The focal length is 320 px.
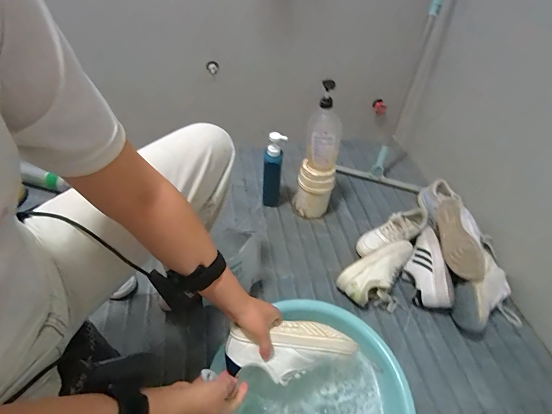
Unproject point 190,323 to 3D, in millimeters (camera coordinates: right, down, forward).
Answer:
(-215, 291, 798)

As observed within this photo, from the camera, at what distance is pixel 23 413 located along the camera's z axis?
1.022ft

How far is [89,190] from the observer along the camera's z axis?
0.361m

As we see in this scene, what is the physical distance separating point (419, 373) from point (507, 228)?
0.613 meters

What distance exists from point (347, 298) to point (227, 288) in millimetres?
476

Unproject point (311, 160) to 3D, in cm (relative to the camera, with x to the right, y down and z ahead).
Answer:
(10.6, -13.8, 94.4)

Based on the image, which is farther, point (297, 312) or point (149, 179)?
point (297, 312)

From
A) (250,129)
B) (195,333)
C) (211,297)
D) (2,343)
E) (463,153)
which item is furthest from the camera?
(250,129)

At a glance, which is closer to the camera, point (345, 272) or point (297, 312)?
point (297, 312)

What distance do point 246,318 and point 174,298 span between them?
0.410m

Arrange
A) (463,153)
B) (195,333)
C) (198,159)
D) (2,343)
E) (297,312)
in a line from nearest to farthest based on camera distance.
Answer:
(2,343), (198,159), (297,312), (195,333), (463,153)

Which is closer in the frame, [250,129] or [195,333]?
[195,333]

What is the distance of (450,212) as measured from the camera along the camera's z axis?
918 mm

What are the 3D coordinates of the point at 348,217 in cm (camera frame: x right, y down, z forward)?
(24.0, 3.4, 106.3)

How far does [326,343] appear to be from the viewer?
564 mm

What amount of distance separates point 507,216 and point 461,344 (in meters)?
0.488

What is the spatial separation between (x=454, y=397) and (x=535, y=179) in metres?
0.642

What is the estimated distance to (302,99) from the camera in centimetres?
122.5

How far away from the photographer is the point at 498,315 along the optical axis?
2.713 ft

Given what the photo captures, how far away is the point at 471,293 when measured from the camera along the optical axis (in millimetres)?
800

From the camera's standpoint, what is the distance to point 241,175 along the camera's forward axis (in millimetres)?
1139

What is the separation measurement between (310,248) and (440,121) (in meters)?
0.636

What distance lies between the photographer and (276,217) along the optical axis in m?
1.044
